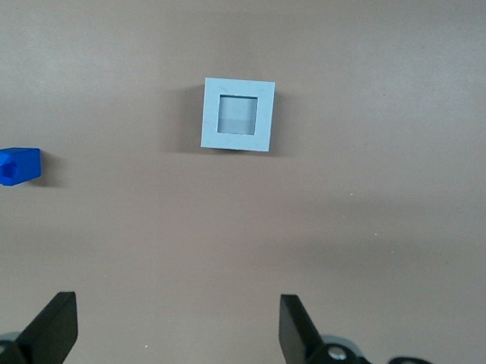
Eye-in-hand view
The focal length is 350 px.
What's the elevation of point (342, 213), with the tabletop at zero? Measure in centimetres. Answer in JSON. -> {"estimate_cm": 0.0}
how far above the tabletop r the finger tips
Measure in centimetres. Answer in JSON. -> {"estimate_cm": 39.8}
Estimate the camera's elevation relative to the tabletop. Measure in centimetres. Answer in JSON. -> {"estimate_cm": 54.2}
